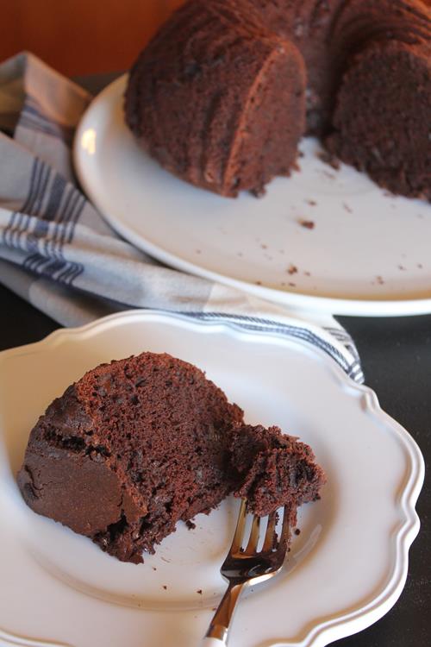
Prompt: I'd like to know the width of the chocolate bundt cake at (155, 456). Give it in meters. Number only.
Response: 0.082

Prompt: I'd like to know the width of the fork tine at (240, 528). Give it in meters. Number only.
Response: 0.003

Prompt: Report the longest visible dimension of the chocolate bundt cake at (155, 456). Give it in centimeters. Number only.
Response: 12.2

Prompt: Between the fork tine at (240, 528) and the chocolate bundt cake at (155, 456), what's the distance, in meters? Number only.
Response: 0.048

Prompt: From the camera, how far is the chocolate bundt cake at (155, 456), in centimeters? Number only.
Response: 52.3

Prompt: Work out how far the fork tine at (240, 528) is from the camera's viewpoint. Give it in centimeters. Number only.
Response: 51.3

